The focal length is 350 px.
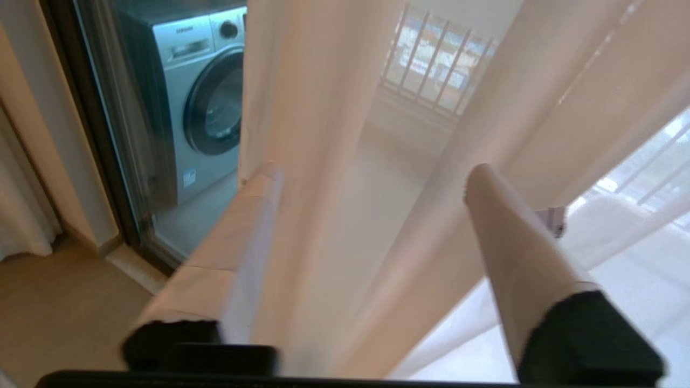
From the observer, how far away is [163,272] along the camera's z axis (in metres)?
1.292

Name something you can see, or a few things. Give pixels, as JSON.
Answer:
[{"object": "curtains", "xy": [323, 107]}]

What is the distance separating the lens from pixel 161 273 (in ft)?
4.236
